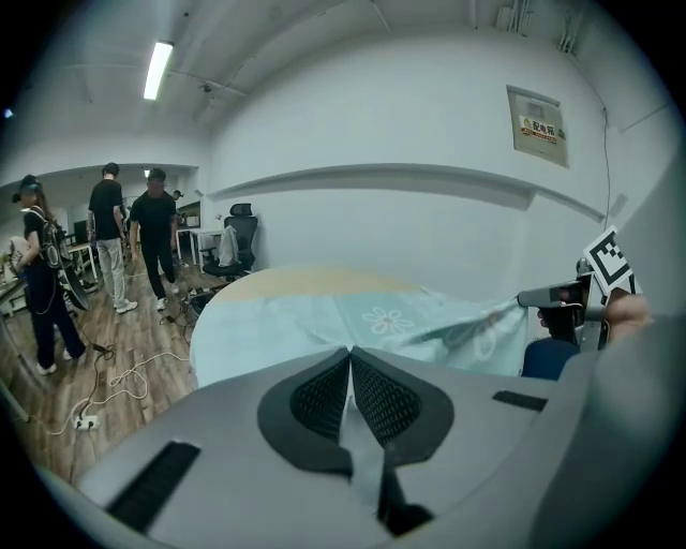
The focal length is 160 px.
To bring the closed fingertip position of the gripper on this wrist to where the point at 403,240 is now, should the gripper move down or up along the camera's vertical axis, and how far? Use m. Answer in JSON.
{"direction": "up", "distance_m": 0.306}

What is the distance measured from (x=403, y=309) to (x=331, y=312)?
26.5 centimetres

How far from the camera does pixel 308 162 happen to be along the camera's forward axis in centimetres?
127.3

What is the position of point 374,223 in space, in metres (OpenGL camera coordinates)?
(0.244, 0.409, -1.292)

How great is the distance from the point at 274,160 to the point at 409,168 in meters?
1.379

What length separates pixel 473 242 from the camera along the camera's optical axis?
96.7cm

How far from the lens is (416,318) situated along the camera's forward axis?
1.679 ft

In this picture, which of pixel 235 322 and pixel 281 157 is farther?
pixel 281 157

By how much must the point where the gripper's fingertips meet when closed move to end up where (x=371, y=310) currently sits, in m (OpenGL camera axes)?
(0.082, -0.075, -0.428)

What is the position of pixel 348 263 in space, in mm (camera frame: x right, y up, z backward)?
(35, 90, -1490)

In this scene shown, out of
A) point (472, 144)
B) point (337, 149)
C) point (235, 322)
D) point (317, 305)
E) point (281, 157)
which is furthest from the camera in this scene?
point (281, 157)

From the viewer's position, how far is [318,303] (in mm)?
543

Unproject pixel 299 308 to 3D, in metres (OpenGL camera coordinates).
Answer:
(-0.146, -0.114, -0.503)

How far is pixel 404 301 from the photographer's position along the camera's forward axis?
62.2cm

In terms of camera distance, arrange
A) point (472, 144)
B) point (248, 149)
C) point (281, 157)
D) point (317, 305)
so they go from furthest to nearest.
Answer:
point (248, 149) > point (281, 157) > point (472, 144) > point (317, 305)

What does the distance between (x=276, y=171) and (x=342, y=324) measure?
1761 mm

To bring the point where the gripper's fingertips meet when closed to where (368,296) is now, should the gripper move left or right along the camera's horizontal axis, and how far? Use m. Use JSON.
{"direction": "right", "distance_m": 0.085}

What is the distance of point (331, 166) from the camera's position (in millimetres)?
1186

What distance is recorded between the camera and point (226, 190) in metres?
2.148

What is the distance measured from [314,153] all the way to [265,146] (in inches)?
32.46

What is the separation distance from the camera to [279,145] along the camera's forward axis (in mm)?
1382

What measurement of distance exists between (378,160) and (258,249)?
1907 mm

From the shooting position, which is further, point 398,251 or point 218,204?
point 218,204

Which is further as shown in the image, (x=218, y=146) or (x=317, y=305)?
(x=218, y=146)

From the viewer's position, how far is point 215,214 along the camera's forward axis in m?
2.625

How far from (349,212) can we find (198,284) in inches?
94.60

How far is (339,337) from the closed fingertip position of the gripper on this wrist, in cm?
30.8
